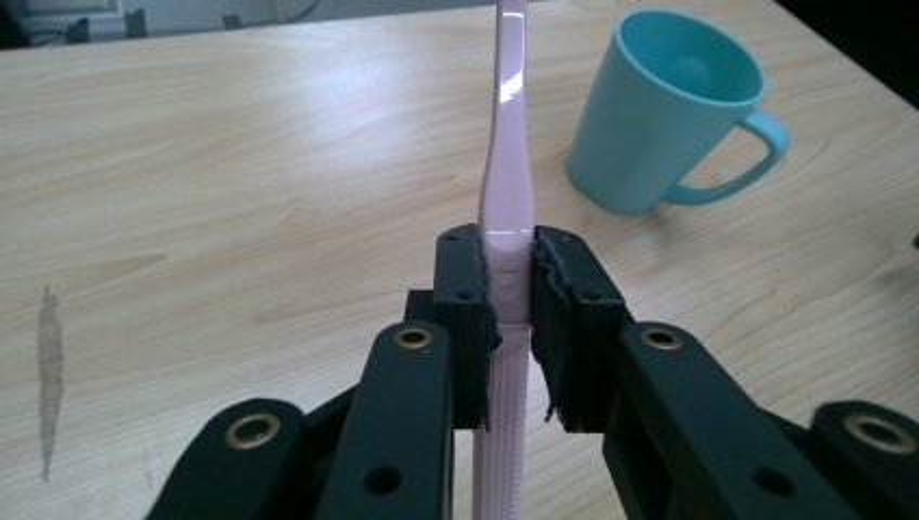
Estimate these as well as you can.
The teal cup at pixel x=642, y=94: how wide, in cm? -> About 10.7 cm, judging by the image.
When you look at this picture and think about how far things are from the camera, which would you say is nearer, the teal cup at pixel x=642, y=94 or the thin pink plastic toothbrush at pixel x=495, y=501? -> The thin pink plastic toothbrush.
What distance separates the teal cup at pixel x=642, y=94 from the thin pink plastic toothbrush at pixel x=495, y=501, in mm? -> I'd say 220 mm.
